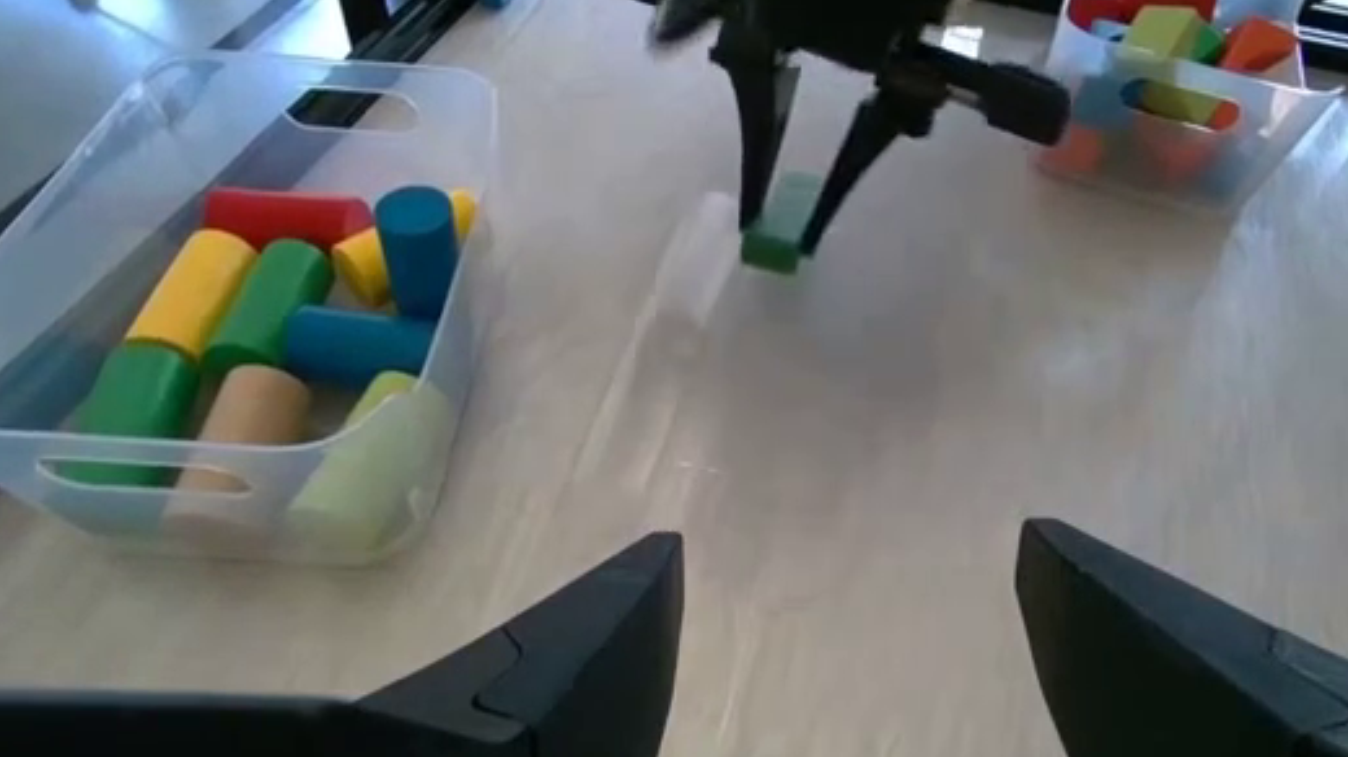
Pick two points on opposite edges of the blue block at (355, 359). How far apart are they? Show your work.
Actual size ≈ 3.0 cm
Opposite edges: (352, 388), (362, 311)
Apparent size = √((362 − 352)² + (388 − 311)²) = 78 px
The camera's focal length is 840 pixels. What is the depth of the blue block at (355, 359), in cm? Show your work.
Depth = focal length × actual size ÷ apparent size = 840 × 3.0 ÷ 78 = 32.3 cm
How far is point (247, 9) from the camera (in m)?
2.162
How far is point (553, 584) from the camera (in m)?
0.297
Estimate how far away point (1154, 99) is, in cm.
41.8
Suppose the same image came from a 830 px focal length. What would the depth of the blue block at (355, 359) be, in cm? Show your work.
Depth = focal length × actual size ÷ apparent size = 830 × 3.0 ÷ 78 = 31.9 cm
